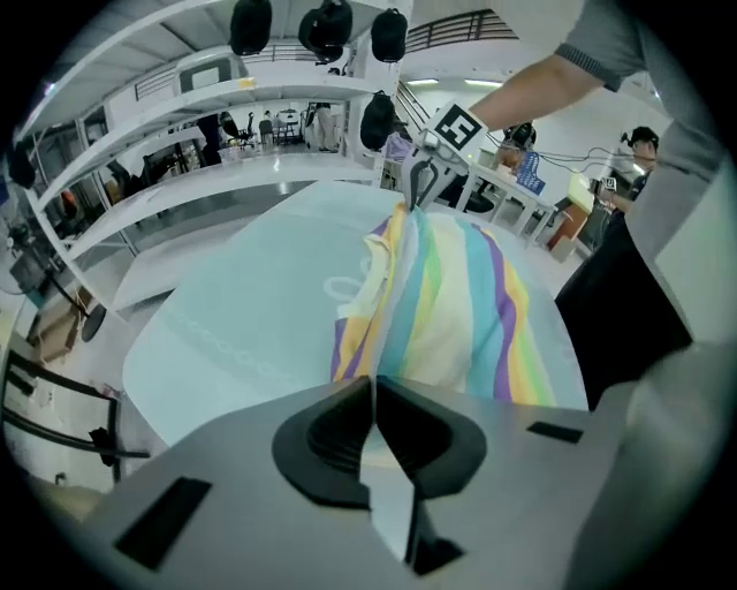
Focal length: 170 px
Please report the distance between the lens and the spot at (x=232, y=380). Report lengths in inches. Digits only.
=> 4.8
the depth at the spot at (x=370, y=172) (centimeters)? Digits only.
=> 79.4
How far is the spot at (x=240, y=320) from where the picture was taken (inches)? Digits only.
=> 6.3
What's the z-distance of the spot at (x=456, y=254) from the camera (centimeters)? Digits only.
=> 22.5
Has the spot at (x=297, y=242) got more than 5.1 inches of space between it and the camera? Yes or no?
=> Yes
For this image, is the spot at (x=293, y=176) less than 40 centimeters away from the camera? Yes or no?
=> No
